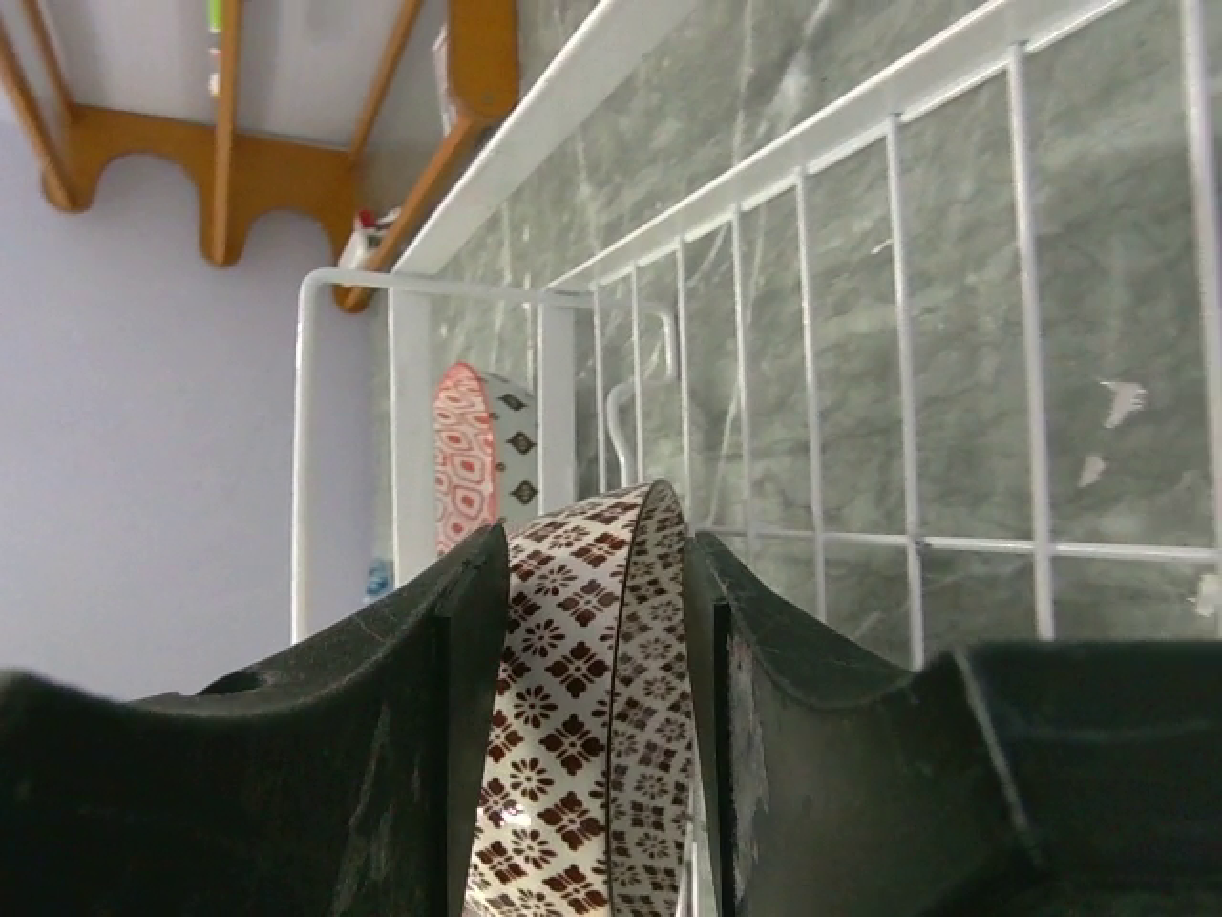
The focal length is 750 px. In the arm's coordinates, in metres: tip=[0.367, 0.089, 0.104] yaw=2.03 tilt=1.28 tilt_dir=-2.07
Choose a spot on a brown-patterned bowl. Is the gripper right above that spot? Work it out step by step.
Brown-patterned bowl: at (587, 768)
Where the gripper would land: (609, 537)
Gap right in the picture ~ 0.020 m, after correcting for the viewing angle (in raw pixels, the point is left of the landing spot)
Gap up in the picture ~ -0.037 m
Picture right, in the arm's axes = (cos(yaw), sin(yaw)) = (cos(2.03), sin(2.03)) = (-0.443, 0.896)
Picture up, in the arm's axes = (-sin(yaw), cos(yaw)) = (-0.896, -0.443)
Move = gap right * picture right + gap up * picture up = 0.020 * (-0.443, 0.896) + (-0.037) * (-0.896, -0.443) = (0.024, 0.034) m
Target = tip + move = (0.367, 0.089) + (0.024, 0.034) = (0.391, 0.123) m
Distance to move = sqrt(0.024**2 + 0.034**2) = 0.042 m
Lined up (within 0.02 m)? 0.042 >= 0.02, so no
